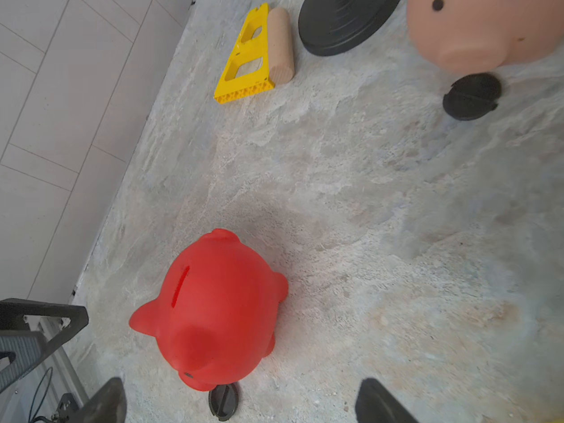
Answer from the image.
Which vertical image direction should the gripper follow to keep its distance from the wooden cylinder? Answer: Down
How should the red piggy bank located at [210, 318] be displaced, using the camera's left/right, up/down and forward/back directions, so that it sits where the wooden cylinder located at [282, 63] is? A rough figure will do. Answer: 3 inches right / 9 inches up / 5 inches forward
